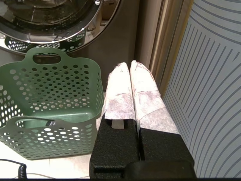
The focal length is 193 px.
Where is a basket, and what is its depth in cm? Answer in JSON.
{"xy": [40, 101], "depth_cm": 83.3}
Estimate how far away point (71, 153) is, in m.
0.73
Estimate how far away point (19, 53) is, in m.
0.70
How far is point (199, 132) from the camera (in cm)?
36.1
